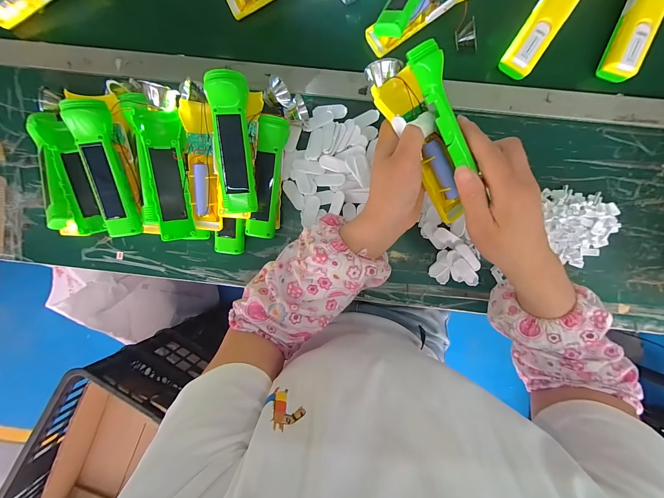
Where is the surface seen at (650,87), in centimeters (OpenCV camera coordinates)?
(50.7, -25.7, 44.6)

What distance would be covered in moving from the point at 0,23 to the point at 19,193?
0.248 meters

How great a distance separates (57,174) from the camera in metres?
0.375

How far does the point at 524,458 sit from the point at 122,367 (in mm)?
729

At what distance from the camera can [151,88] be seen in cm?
32.8

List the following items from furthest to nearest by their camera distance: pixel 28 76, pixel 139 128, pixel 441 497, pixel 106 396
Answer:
pixel 106 396 → pixel 28 76 → pixel 139 128 → pixel 441 497

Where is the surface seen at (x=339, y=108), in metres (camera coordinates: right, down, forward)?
(0.011, -0.206, 0.413)

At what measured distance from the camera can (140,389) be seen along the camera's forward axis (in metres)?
0.565

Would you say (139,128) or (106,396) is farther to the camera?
(106,396)

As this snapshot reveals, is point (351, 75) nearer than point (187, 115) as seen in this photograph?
No

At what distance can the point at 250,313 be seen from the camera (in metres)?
0.339

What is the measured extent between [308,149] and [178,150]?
0.170 m

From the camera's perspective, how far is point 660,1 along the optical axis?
0.372 meters

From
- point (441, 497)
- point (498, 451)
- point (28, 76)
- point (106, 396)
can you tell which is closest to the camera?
point (441, 497)

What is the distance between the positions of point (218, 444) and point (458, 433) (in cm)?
18.6

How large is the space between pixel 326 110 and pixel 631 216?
47.8 cm

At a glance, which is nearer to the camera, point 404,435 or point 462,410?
point 404,435

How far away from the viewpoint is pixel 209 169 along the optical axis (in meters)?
0.357

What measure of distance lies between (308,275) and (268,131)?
0.201 metres

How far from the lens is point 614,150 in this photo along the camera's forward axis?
0.414 metres

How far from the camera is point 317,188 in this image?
0.417m

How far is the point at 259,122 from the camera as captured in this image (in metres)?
0.361

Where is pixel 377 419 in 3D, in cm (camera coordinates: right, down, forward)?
(3.8, 14.3, 23.6)
